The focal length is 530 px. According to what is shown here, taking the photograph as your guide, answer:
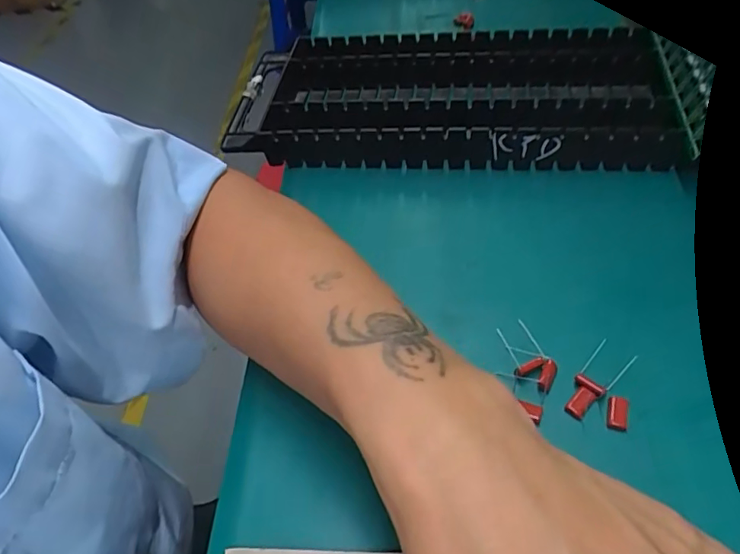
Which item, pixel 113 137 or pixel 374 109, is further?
pixel 374 109

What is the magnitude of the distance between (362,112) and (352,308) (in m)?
0.24

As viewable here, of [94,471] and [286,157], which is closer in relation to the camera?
[94,471]

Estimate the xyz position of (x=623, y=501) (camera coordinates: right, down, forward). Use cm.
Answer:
(7.9, 7.0, 16.4)

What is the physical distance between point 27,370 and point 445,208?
0.902 ft

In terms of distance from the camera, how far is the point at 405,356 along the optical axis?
18.2 cm

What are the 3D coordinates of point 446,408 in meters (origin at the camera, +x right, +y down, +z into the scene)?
(0.024, 0.041, 0.165)

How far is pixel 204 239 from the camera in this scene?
0.863 ft

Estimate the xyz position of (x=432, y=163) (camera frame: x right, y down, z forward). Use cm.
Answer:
(4.6, -8.5, 39.3)

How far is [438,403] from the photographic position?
16.6cm

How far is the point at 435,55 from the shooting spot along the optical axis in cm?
43.4

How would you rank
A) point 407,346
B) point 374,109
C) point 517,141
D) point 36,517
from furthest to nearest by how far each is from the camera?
point 374,109
point 517,141
point 36,517
point 407,346

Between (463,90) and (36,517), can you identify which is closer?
(36,517)

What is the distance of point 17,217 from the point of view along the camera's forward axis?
20.2 centimetres

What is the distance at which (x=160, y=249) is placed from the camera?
0.824ft

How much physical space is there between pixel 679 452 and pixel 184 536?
34.7cm

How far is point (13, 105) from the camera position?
0.695 feet

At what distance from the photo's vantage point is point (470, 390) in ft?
0.56

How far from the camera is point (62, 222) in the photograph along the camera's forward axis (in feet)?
0.71

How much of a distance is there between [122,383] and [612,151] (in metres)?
0.34

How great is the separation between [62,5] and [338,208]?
2203mm

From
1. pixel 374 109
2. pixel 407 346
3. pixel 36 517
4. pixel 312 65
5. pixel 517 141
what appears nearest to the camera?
pixel 407 346

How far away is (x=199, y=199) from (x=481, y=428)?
7.22 inches
